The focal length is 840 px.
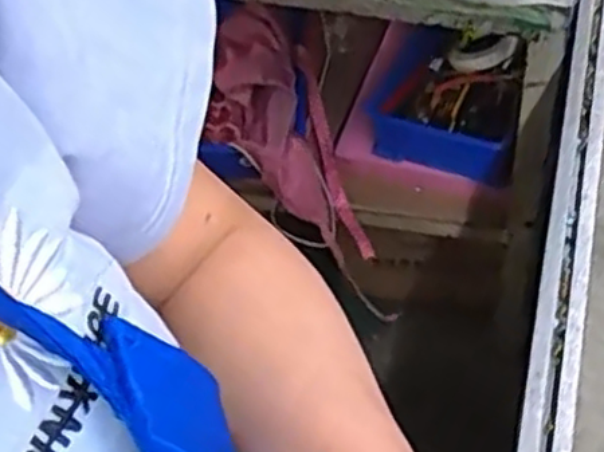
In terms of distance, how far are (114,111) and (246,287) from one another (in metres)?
0.096

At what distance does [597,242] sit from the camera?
68.6cm

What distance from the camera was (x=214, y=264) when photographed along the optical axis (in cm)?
36.0

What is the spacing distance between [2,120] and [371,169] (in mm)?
993

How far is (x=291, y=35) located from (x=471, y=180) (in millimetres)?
347

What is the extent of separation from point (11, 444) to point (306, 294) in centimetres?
17.1

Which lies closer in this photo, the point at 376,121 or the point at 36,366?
the point at 36,366

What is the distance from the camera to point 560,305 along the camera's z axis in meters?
0.669

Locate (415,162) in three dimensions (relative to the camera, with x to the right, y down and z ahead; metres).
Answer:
(0.157, -0.086, 1.153)

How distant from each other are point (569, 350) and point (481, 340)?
2.485 ft

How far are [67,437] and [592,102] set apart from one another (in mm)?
687

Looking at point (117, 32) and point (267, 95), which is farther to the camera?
point (267, 95)

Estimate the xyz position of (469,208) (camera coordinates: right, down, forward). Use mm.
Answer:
(229, -24, 1137)

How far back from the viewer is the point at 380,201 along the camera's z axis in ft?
3.972

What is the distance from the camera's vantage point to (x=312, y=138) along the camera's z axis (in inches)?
48.11

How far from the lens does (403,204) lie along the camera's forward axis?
119.2cm

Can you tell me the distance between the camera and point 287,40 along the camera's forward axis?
123.4 centimetres

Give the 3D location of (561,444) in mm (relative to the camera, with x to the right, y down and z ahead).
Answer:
(193, 163, 601)

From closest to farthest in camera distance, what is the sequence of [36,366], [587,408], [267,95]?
[36,366] < [587,408] < [267,95]

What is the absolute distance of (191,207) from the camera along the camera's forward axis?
0.360 metres

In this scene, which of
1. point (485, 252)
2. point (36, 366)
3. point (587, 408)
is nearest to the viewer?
point (36, 366)

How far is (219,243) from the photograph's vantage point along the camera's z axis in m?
0.366
